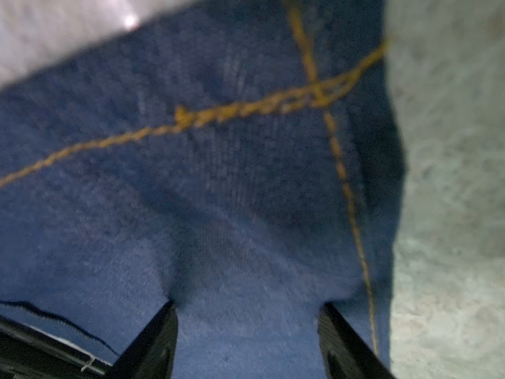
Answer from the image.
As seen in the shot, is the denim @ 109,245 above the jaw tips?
yes
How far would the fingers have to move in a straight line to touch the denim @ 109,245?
58 millimeters
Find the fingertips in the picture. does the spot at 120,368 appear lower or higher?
lower
